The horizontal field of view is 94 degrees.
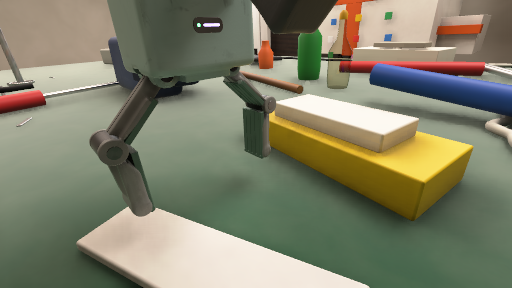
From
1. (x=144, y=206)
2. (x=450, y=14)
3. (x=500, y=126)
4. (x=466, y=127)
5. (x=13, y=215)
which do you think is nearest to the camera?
(x=144, y=206)

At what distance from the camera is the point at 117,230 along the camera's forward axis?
171mm

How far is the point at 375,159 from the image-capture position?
0.192m

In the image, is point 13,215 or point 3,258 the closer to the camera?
point 3,258

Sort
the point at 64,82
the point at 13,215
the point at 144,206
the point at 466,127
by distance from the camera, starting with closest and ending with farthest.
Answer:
the point at 144,206, the point at 13,215, the point at 466,127, the point at 64,82

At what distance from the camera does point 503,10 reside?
1811mm

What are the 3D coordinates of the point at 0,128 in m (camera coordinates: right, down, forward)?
(-0.450, -0.027, 0.426)

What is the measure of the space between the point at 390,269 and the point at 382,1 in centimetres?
197.0

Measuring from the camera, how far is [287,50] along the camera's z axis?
2.788 m

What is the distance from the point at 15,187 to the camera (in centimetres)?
24.5

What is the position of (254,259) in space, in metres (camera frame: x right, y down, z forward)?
(-0.001, 0.069, 0.144)

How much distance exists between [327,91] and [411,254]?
461mm

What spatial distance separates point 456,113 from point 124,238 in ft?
1.565

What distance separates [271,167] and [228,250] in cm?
11.9

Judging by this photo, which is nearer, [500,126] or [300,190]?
[300,190]

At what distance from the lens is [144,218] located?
0.595ft

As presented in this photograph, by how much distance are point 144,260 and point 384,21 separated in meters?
2.003

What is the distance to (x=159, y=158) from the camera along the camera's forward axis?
289 mm

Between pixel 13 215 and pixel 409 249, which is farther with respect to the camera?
pixel 13 215

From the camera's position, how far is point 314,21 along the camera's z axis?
8.8 cm

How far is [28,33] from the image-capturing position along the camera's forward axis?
8.303 ft

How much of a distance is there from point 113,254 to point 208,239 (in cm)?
5.9

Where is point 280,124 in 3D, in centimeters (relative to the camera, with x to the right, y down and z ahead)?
(2.8, -2.2, 27.6)
